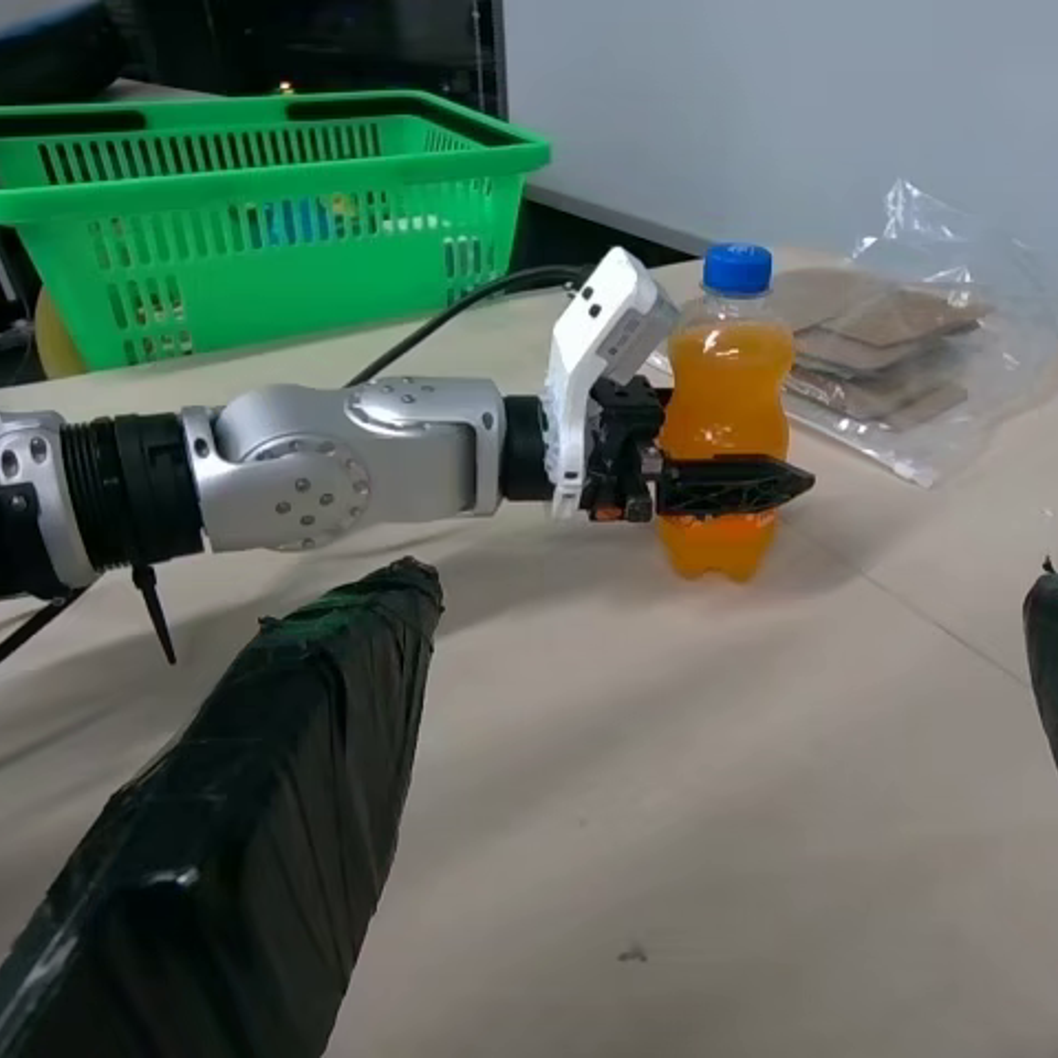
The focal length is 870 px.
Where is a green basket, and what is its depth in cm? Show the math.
Location: (206, 225)
Edge pixels: (23, 240), (514, 218)
Apparent span = √((514 - 23)² + (240 - 218)²) = 491 px
Real span ≈ 33.8 cm
Depth = focal length × real span / apparent span = 870 × 33.8 / 491 = 59.9 cm
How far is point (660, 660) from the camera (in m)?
0.345
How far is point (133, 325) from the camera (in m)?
0.571
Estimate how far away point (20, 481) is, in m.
0.269
